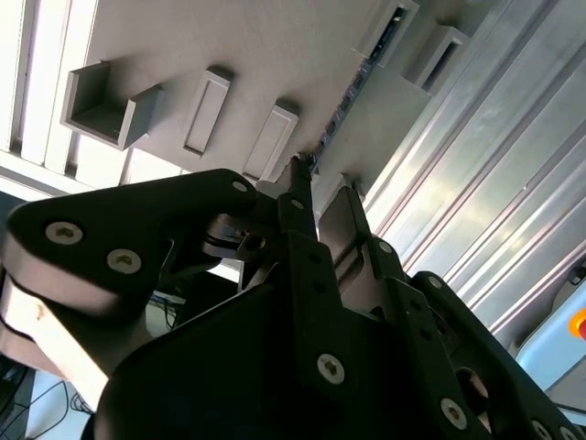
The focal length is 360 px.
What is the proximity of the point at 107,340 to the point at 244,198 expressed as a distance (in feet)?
0.182

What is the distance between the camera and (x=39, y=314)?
0.226 ft

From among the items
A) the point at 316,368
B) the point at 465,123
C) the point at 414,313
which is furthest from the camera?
the point at 465,123

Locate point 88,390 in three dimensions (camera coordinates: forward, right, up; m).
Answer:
(0.066, -0.037, -0.032)

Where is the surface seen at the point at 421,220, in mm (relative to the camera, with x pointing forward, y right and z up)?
(290, 104, -3)

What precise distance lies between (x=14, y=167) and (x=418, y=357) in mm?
315

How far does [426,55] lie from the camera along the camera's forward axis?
211 mm

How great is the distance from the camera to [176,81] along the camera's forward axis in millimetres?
233

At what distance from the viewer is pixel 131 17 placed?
21.4 centimetres

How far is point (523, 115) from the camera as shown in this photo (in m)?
0.248

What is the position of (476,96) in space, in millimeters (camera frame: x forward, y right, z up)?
(241, 124, 81)

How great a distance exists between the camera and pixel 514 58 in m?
0.229

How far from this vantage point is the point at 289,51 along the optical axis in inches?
8.77

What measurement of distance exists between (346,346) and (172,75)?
215 mm

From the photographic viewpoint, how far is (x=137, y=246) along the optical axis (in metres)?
0.077

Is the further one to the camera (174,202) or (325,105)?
(325,105)

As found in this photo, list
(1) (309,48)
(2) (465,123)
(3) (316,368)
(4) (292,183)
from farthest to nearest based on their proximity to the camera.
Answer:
(2) (465,123) > (1) (309,48) > (4) (292,183) > (3) (316,368)

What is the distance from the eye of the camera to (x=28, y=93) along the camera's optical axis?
9.65 inches

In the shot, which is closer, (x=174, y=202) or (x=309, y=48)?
(x=174, y=202)

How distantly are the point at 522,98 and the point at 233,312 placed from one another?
25.5cm

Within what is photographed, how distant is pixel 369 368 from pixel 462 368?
3.9 cm

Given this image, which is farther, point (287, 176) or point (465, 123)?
point (465, 123)

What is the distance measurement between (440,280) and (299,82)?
158 millimetres
